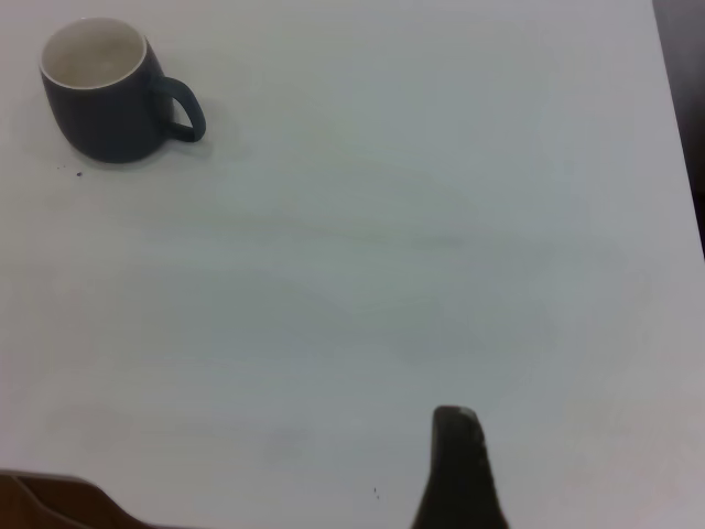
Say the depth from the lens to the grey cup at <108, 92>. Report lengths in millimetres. 507 millimetres
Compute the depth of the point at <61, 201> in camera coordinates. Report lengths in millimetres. 558 millimetres
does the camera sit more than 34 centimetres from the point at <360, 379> Yes
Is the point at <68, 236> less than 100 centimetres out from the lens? Yes
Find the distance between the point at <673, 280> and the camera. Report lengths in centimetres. 53.3 centimetres
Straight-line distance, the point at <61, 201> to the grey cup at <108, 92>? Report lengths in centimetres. 10.8 centimetres
